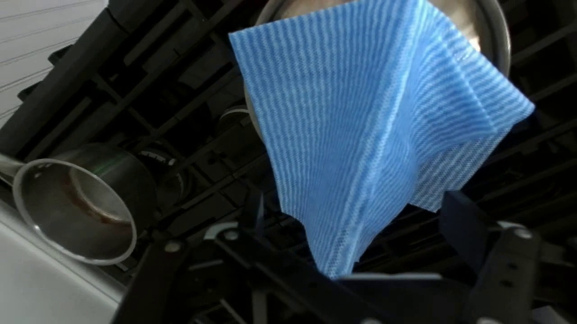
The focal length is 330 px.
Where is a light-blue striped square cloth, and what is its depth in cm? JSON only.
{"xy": [389, 108], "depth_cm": 19.9}
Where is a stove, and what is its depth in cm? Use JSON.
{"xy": [139, 92], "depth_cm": 39.1}
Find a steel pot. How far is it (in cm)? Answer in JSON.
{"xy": [84, 190], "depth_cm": 47.4}
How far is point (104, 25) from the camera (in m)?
0.350
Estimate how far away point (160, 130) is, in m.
0.413
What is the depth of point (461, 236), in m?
0.142
